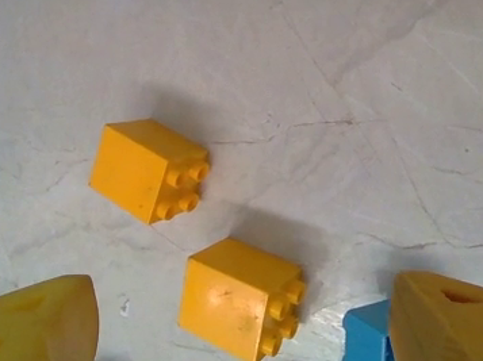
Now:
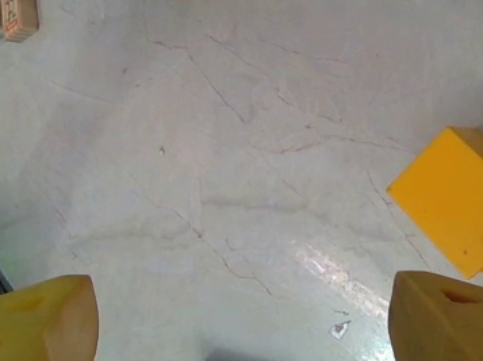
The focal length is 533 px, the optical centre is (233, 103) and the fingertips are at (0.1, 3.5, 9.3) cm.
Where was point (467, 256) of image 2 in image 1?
[143, 208]
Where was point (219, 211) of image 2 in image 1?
[23, 257]
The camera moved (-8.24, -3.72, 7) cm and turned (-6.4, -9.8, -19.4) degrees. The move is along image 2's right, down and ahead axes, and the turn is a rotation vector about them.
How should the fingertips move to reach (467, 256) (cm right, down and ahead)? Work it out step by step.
Match in image 1: (143, 208)
Lens distortion: small
Corrected for the turn = (143, 208) rotated by (6.4, 9.8, 19.4) degrees = (215, 127)
Disparity in x = 215 - 467 = -252 px
Pixels from centre = 215 - 233 = -18 px
Depth = (focal length · move right - pixels from centre · move ahead) / disparity = (533 · (-8.24) - (-18) · 7) / (-252) = (-4391.92 - (-126)) / (-252) = -4265.92 / (-252) = 16.9 cm
Right of the camera = (x - centre x) · depth / focal length = (467 - 233) · 16.9 / 533 = 7.4 cm
Down from the camera = (y - centre y) · depth / focal length = (256 - 103) · 16.9 / 533 = 4.9 cm
From the fingertips = (right, down, depth) - fingertips = (7.4, 4.9, 16.9) - (0.1, 3.5, 9.3) = (7.3, 1.4, 7.6) cm
Is that point where the fingertips would close? no
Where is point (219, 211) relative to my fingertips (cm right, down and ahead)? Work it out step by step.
Match in image 1: (23, 257)
Lens distortion: small
Corrected for the turn = (23, 257) rotated by (6.4, 9.8, 19.4) degrees = (98, 131)
Disparity in x = 98 - 219 = -121 px
Pixels from centre = 98 - 233 = -135 px
Depth = (focal length · move right - pixels from centre · move ahead) / disparity = (533 · (-8.24) - (-135) · 7) / (-121) = (-4391.92 - (-945)) / (-121) = -3446.92 / (-121) = 28.5 cm
Right of the camera = (x - centre x) · depth / focal length = (219 - 233) · 28.5 / 533 = -0.7 cm
Down from the camera = (y - centre y) · depth / focal length = (211 - 103) · 28.5 / 533 = 5.8 cm
From the fingertips = (right, down, depth) - fingertips = (-0.7, 5.8, 28.5) - (0.1, 3.5, 9.3) = (-0.8, 2.3, 19.2) cm
Is that point where the fingertips would close? no
